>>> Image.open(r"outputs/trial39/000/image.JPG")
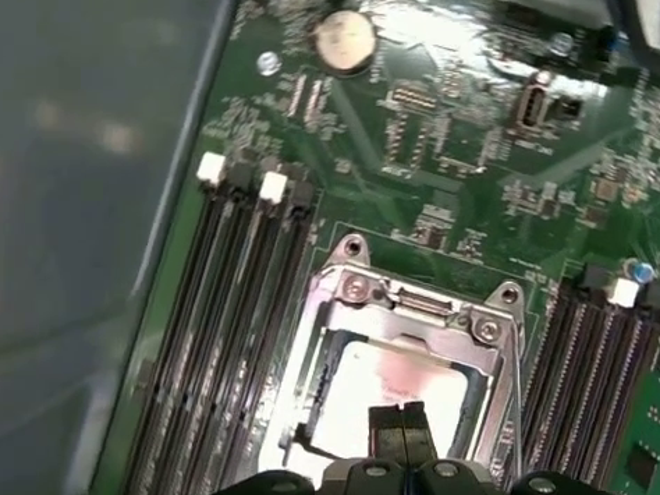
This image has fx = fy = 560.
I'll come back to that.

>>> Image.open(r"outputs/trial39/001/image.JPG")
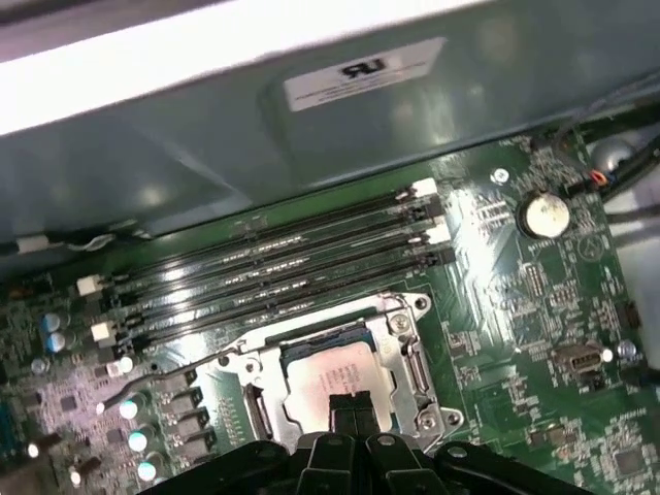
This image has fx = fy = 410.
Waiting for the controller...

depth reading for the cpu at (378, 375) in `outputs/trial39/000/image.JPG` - 7.1 in
